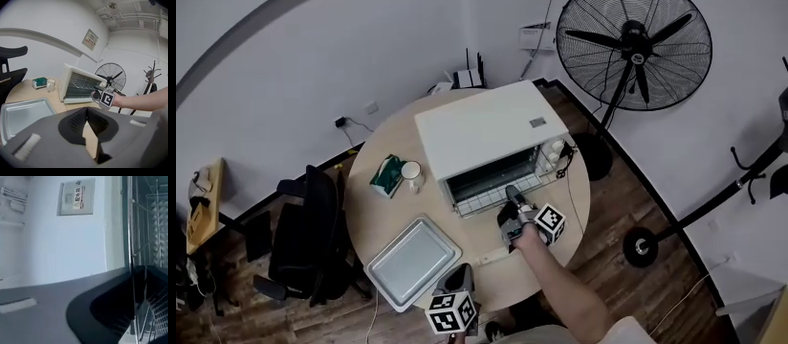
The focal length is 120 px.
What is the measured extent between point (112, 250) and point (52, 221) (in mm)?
1636

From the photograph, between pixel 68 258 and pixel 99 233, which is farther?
pixel 68 258

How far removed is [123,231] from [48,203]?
5.814 feet

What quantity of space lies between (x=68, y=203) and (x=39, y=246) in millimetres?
740

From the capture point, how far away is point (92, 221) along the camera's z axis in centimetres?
134.4

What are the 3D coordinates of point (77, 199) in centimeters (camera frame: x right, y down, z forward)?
(-12.6, -69.9, 145.6)

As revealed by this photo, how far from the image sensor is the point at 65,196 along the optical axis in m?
1.56

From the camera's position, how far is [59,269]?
5.622ft

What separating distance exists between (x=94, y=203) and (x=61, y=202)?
1.717 feet

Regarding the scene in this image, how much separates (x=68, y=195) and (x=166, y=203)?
146.5 centimetres

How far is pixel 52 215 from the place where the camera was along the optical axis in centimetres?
168.2

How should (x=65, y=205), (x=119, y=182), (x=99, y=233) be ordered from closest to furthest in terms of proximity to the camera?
(x=119, y=182) < (x=99, y=233) < (x=65, y=205)

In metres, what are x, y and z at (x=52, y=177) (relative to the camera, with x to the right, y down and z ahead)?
(-0.552, -1.104, 1.642)

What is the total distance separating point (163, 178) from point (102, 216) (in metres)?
1.11

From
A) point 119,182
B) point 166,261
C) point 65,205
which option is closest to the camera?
point 119,182

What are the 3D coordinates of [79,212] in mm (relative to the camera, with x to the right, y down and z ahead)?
(-78, -532, 1448)

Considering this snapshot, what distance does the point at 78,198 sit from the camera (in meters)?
1.44

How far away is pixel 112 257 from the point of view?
0.19m

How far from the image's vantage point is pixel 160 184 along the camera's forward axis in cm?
23.0

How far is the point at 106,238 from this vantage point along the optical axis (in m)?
0.18

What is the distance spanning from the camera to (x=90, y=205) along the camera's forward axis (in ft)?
4.39

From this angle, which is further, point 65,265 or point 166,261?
point 65,265
